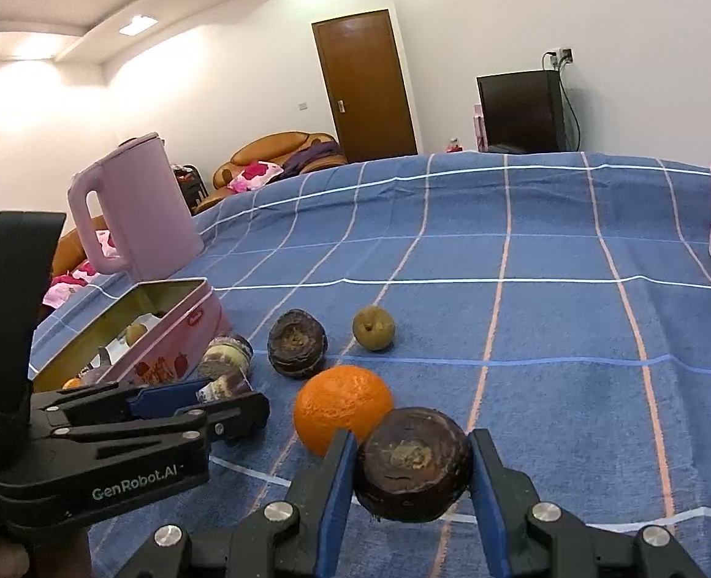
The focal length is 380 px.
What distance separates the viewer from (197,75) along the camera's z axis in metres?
3.648

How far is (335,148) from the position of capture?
3581 mm

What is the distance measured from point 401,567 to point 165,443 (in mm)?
96

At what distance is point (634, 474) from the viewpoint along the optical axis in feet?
0.348

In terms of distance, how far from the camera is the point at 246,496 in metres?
0.157

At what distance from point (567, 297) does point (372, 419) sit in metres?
0.161

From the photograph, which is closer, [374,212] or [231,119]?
[374,212]

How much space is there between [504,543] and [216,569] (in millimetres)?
61

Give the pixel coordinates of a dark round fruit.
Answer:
(412, 462)

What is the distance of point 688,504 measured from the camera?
8.1 centimetres

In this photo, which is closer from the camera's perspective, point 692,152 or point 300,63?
point 692,152

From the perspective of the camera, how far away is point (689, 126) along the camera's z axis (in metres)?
0.717

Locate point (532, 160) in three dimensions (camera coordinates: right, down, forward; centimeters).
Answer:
(18.5, -14.6, 36.0)

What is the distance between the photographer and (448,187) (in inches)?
15.54

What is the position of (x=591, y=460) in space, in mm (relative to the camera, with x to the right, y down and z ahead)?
(96, 69, 121)

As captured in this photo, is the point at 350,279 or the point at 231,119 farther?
the point at 231,119

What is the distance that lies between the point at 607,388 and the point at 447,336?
0.102 metres

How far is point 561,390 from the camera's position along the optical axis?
15.8cm
